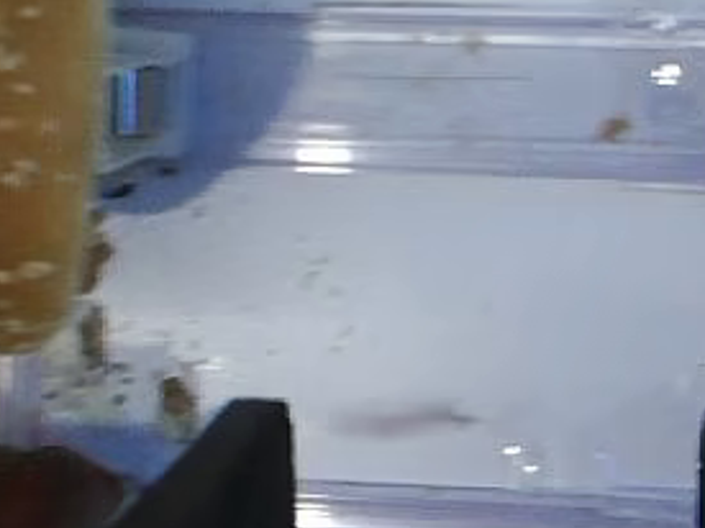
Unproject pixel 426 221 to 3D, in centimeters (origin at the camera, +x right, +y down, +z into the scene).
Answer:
(1.6, -0.9, 27.1)

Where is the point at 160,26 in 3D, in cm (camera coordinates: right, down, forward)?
(-4.1, -5.1, 27.2)

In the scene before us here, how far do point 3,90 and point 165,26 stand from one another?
0.08m

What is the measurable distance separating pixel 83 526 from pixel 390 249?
0.08 m

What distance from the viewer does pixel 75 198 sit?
202 millimetres

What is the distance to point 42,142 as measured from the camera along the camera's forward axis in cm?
19.7

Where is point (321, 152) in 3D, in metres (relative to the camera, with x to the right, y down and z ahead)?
(-0.007, -0.024, 0.272)

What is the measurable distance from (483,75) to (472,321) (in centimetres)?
5.4

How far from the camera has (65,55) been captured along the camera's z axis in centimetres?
19.7

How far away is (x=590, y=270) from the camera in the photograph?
265mm

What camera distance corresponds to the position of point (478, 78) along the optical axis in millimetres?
260

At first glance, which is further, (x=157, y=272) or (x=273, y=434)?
(x=157, y=272)

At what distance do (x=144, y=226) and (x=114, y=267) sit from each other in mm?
12

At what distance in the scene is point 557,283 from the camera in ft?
0.88

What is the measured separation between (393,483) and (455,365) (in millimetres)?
32

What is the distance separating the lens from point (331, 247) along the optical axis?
277mm

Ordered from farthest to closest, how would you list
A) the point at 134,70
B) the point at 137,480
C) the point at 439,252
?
the point at 137,480 → the point at 439,252 → the point at 134,70

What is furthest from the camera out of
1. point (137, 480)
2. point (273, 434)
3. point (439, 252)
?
point (137, 480)

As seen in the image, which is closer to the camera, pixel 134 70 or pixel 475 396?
pixel 134 70

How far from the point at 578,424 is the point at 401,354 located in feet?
0.14

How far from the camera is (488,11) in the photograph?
25.6 cm

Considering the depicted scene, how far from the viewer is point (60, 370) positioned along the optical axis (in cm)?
29.8

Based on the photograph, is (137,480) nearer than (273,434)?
No
